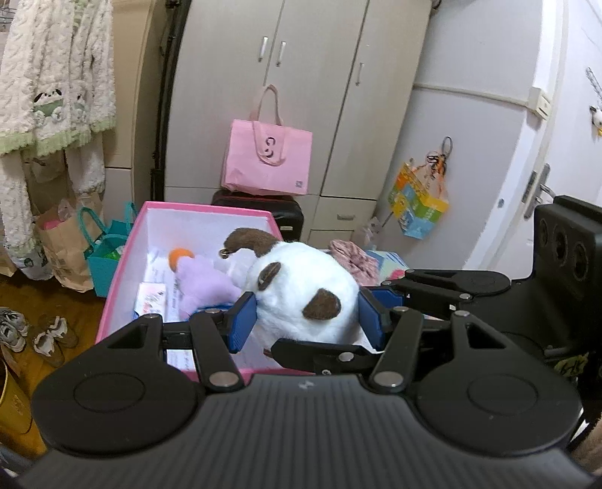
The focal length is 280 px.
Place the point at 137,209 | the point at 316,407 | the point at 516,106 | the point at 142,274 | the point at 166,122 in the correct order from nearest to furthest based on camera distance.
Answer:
the point at 316,407, the point at 142,274, the point at 516,106, the point at 166,122, the point at 137,209

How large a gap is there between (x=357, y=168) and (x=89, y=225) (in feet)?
4.029

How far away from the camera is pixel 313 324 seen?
14.2 cm

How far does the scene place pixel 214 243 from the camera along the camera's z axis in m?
0.453

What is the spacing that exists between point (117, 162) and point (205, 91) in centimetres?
52.1

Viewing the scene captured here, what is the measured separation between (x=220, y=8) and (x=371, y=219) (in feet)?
4.085

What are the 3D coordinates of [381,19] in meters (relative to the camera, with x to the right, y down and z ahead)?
(0.343, -0.945, 0.947)

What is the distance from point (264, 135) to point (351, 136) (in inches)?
16.73

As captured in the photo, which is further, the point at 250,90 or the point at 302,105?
the point at 302,105

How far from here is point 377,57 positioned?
104.8cm

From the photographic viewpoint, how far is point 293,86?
3.339ft

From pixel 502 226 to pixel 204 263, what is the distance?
985mm

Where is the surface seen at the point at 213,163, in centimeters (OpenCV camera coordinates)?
(-36.4, -27.9, 107.3)

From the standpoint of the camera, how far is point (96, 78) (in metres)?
0.686

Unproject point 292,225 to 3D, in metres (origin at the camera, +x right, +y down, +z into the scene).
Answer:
(-0.044, -0.026, 1.076)

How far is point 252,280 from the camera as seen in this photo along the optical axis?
0.161 meters

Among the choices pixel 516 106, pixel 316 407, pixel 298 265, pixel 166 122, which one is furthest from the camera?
pixel 166 122

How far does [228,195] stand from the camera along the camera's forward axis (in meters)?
1.060

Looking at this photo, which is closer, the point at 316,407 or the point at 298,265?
the point at 316,407

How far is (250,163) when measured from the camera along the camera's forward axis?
1003 millimetres

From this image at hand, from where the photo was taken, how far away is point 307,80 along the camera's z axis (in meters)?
1.020

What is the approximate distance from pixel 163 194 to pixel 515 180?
136.4 cm

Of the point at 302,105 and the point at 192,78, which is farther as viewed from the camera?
the point at 302,105
